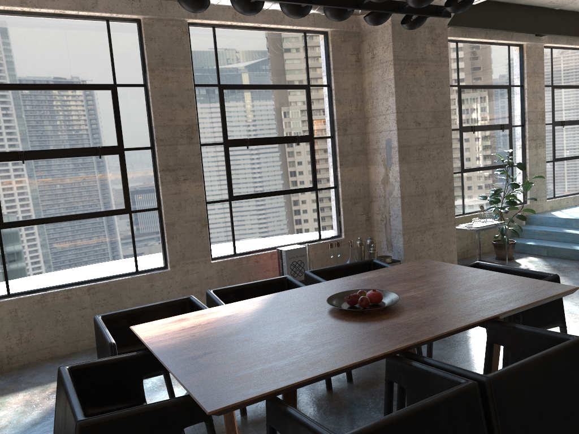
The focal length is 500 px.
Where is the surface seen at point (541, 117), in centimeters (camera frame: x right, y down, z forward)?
(410, -161, 815)

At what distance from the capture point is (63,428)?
2227mm

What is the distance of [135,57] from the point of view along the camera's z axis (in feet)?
16.3

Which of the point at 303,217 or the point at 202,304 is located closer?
the point at 202,304

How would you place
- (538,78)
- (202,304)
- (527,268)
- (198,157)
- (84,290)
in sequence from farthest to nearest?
(538,78) → (527,268) → (198,157) → (84,290) → (202,304)

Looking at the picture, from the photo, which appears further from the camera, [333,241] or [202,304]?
[333,241]

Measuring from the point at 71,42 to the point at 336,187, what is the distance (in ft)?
10.9

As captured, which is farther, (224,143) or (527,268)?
(527,268)

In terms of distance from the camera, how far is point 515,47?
7.84 m

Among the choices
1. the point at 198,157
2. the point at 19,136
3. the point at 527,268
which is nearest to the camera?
the point at 19,136

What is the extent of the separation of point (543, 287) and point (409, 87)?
11.4 ft

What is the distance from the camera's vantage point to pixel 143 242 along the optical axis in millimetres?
5134

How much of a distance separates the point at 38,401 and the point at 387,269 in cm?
284

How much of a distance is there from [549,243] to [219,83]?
5211 millimetres

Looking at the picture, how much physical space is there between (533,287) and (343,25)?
410cm

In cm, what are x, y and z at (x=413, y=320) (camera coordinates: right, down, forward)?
(67, 56, 270)

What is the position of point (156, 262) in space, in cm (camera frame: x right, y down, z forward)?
(-138, 47, 521)

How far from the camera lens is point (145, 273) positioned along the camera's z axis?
201 inches

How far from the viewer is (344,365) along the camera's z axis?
2192 mm

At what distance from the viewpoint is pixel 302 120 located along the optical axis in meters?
5.98

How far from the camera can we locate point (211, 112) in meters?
5.41

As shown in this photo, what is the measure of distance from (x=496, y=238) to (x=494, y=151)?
1.38 meters

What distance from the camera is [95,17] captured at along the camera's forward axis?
4.75 meters
